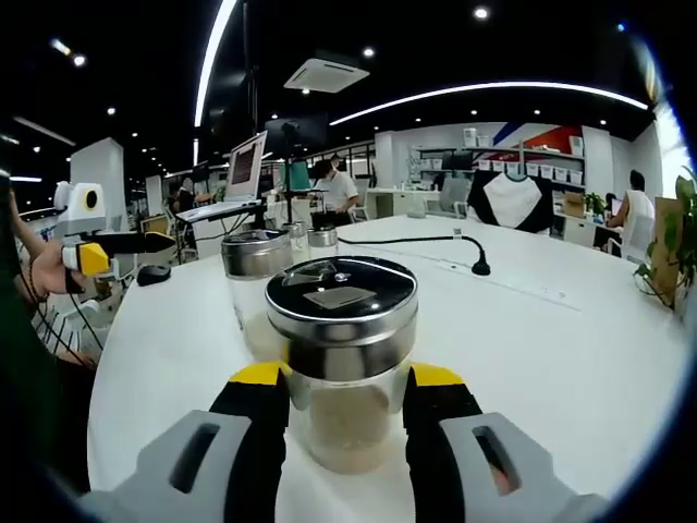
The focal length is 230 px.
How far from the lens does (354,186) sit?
2460 mm

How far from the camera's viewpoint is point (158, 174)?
162.52 inches

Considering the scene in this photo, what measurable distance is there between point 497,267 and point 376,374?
430mm

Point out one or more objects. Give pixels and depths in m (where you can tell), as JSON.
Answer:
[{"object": "seasoning bottle", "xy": [342, 376], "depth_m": 0.064}, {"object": "jar", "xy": [257, 258], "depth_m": 0.141}, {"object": "white table", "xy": [545, 338]}]

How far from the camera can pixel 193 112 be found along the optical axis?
283.7cm

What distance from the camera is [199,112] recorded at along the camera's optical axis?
276.0cm

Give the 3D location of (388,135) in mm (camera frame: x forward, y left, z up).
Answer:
(5332, -1093, 3298)

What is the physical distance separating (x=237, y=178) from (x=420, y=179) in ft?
17.474

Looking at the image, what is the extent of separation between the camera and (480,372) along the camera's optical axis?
0.162 metres

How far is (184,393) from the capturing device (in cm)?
14.2

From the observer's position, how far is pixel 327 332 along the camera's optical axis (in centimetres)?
6.0

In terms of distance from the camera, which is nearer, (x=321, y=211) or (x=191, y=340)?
(x=191, y=340)

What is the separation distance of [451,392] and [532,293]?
0.325m

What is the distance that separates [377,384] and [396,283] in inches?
1.38

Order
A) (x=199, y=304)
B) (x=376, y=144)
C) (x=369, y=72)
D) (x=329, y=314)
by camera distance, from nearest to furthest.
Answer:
(x=329, y=314) → (x=199, y=304) → (x=369, y=72) → (x=376, y=144)

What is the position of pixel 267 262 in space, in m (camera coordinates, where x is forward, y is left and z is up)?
(0.144, 0.052, 0.000)

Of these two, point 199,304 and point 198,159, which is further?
point 198,159

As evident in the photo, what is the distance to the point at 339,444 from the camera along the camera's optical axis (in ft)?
0.278
